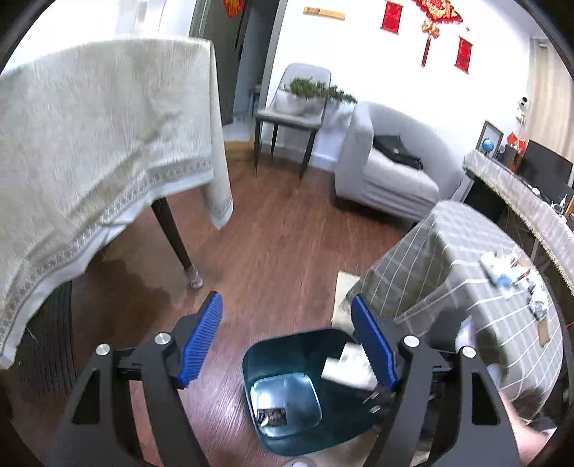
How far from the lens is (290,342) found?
1.300 ft

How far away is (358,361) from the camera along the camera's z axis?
0.790ft

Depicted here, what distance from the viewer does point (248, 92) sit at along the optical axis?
2572mm

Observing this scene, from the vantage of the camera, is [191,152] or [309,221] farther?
[309,221]

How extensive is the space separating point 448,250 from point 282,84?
61.70 inches

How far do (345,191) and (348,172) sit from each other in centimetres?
11.2

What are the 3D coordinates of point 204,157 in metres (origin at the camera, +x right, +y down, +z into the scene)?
(-0.155, -0.153, 0.381)

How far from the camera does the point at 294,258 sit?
3.024 feet

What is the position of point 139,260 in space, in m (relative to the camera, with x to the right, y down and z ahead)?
(-0.590, 0.092, 0.744)

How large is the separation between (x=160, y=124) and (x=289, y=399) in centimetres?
69.1

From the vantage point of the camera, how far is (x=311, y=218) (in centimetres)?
116.7

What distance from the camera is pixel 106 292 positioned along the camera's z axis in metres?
0.60

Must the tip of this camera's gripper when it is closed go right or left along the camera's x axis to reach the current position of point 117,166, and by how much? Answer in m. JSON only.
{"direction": "left", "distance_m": 0.232}

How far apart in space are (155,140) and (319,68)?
150.6 centimetres

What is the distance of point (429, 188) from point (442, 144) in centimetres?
37.8

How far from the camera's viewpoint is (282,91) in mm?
1153

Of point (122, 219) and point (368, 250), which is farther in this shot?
point (368, 250)

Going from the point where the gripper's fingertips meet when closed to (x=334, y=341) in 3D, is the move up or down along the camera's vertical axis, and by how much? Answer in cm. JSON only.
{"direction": "down", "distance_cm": 17.9}

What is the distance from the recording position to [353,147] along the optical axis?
3.344 ft

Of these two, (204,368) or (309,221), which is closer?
(204,368)

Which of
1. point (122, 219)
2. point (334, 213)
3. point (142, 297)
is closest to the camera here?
point (122, 219)

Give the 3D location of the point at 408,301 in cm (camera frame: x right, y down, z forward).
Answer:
(21.3, 11.1, 33.0)

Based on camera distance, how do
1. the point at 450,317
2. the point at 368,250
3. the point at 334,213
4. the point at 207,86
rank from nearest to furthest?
1. the point at 450,317
2. the point at 207,86
3. the point at 368,250
4. the point at 334,213

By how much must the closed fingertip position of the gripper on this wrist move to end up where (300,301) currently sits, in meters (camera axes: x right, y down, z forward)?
(0.054, 0.192, 0.636)

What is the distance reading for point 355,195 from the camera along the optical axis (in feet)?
3.82

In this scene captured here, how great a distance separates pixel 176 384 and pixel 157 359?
12 mm

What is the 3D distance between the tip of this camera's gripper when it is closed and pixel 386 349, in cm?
7.0
